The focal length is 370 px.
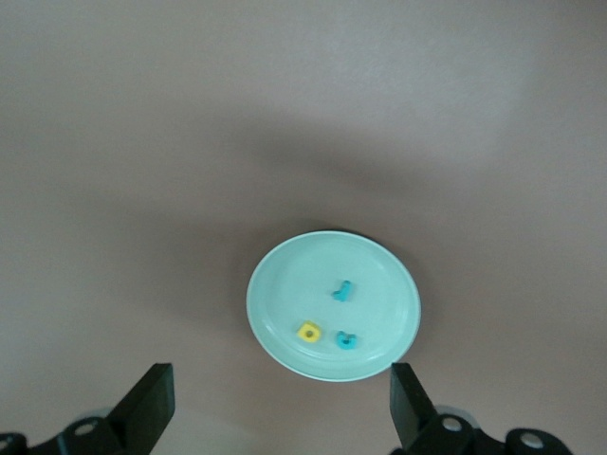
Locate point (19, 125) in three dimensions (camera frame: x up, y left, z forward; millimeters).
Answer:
(123, 333, 423)

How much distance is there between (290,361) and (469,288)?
232mm

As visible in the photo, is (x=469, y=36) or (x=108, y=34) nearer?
(x=469, y=36)

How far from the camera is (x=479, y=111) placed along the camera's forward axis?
356 millimetres

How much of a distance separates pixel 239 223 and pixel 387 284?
18.6 cm

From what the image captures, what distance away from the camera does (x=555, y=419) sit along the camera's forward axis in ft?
1.516

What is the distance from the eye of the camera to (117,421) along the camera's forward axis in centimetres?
11.3

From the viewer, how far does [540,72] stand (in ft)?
1.109

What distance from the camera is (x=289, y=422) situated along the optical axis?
0.522 meters

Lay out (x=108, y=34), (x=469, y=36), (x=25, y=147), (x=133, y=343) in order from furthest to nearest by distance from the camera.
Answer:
(x=133, y=343), (x=25, y=147), (x=108, y=34), (x=469, y=36)

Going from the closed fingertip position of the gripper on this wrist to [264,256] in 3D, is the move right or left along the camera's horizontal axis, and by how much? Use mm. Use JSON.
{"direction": "left", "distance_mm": 40}

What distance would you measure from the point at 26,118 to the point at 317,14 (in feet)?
1.145

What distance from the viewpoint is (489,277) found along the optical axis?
41.1cm

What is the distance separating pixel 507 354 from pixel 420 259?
0.166 meters

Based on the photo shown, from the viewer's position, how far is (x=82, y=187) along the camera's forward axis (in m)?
0.439

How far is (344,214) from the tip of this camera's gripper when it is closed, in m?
0.263

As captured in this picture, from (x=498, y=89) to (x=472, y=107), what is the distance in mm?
27

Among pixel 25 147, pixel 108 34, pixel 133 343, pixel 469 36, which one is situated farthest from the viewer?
pixel 133 343

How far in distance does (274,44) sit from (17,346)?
0.563 metres

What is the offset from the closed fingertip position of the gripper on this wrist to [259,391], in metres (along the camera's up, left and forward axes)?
(-0.161, 0.055, 0.346)

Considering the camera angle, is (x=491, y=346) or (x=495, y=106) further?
(x=491, y=346)

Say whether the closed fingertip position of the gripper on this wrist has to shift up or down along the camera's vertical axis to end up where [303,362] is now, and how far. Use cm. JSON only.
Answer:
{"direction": "down", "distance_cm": 10.2}

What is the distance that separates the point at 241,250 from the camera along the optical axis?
17.33 inches

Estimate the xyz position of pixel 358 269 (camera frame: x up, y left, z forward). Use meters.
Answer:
(-0.044, -0.059, 0.425)

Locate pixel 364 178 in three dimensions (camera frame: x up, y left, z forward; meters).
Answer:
(0.057, -0.062, 0.393)

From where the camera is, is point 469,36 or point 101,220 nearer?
point 469,36

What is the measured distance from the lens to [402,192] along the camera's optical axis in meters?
0.392
